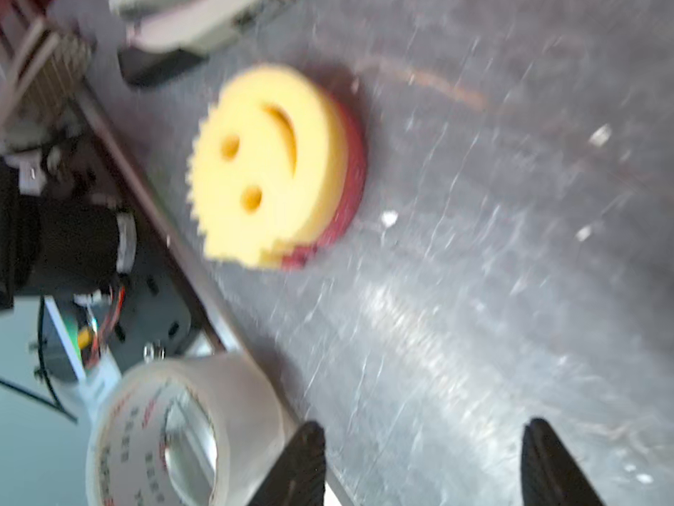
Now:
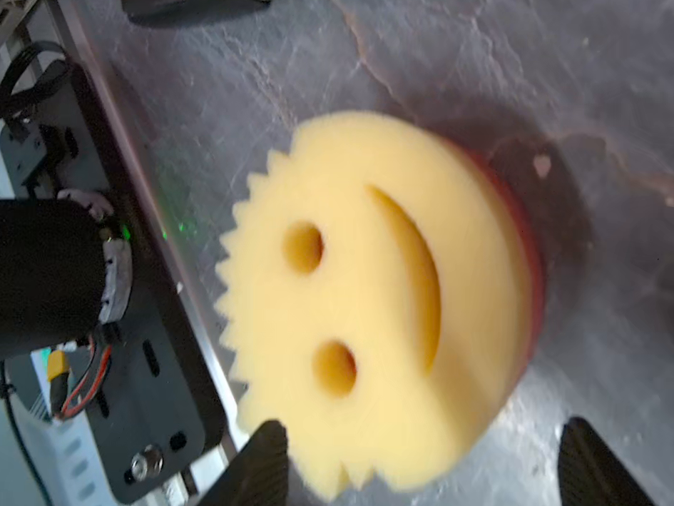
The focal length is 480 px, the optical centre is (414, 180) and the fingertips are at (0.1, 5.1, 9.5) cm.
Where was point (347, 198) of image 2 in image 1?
[249, 113]
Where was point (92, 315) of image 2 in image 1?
[112, 264]
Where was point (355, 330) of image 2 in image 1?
[258, 176]
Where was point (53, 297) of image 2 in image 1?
[88, 250]
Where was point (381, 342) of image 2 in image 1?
[271, 176]
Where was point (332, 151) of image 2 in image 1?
[240, 94]
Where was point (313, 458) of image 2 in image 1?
[245, 249]
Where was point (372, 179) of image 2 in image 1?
[260, 99]
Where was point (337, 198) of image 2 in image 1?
[244, 115]
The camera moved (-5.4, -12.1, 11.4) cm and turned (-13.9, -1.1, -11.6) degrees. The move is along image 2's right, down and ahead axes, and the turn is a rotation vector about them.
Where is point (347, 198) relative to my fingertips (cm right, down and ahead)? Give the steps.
In image 1: (249, 113)
Lens distortion: small
With the camera's turn undone = (249, 113) rotated by (13.9, 1.1, 11.6) degrees = (277, -45)
Disparity in y = -45 - 198 = -243 px
Pixels from centre = -45 - 180 = -225 px
Depth = (focal length * move down - pixels from centre * move ahead) / disparity = (480 * (-12.1) - (-225) * 11.4) / (-243) = (-5808 - (-2565)) / (-243) = -3243 / (-243) = 13.3 cm
Right of the camera = (x - centre x) * depth / focal length = (347 - 414) * 13.3 / 480 = -1.9 cm
Down from the camera = (y - centre y) * depth / focal length = (198 - 180) * 13.3 / 480 = 0.5 cm
Offset = (right, down, depth) - fingertips = (-1.9, 0.5, 13.3) - (0.1, 5.1, 9.5) = (-2.0, -4.6, 3.8) cm
Between the fingers? no
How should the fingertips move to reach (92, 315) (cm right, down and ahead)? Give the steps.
In image 1: (112, 264)
Lens distortion: small
With the camera's turn undone = (112, 264) rotated by (13.9, 1.1, 11.6) degrees = (125, 86)
Disparity in y = 86 - 315 = -229 px
Pixels from centre = 86 - 180 = -94 px
Depth = (focal length * move down - pixels from centre * move ahead) / disparity = (480 * (-12.1) - (-94) * 11.4) / (-229) = (-5808 - (-1071.6)) / (-229) = -4736.4 / (-229) = 20.7 cm
Right of the camera ≈ -13.9 cm
Down from the camera ≈ 5.4 cm
Offset = (right, down, depth) - fingertips = (-13.9, 5.4, 20.7) - (0.1, 5.1, 9.5) = (-14.0, 0.3, 11.2) cm
Between the fingers? no
